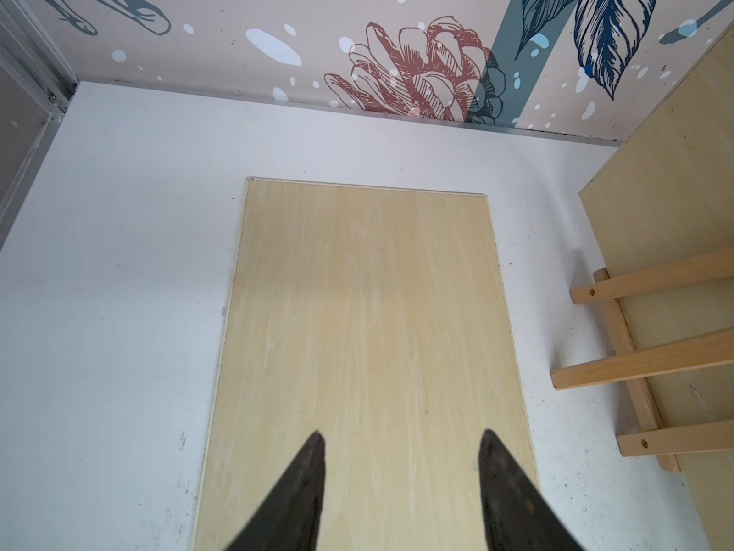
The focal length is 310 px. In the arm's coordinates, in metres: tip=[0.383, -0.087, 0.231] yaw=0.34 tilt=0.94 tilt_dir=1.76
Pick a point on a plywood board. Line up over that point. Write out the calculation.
Plywood board: at (367, 351)
Where the gripper would land: (354, 434)
Gap right in the image ≈ 0.009 m
Gap up in the image ≈ 0.069 m
Image right, in the arm's axes = (cos(yaw), sin(yaw)) = (cos(0.34), sin(0.34)) = (0.943, 0.333)
Image up, in the arm's axes = (-sin(yaw), cos(yaw)) = (-0.333, 0.943)
Move = gap right × image right + gap up × image up = 0.009 × (0.943, 0.333) + 0.069 × (-0.333, 0.943) = (-0.014, 0.068) m
New position = tip + move = (0.383, -0.087) + (-0.014, 0.068) = (0.369, -0.019) m
Distance to move = √((-0.014)² + 0.068²) = 0.069 m
Lined up before the move (within 0.02 m)? 0.069 ≥ 0.02, so no
